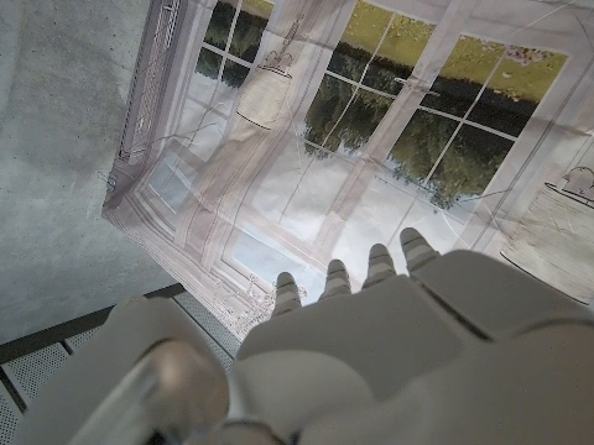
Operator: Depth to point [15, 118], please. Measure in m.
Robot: approximately 0.707 metres
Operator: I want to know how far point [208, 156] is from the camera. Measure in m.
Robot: approximately 0.676 metres
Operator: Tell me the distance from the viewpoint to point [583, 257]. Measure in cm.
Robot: approximately 37.1 centimetres
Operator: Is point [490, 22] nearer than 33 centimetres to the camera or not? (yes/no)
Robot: no
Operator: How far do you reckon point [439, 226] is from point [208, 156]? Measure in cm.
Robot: approximately 52.6 centimetres
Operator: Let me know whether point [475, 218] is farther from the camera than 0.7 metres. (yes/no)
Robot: no
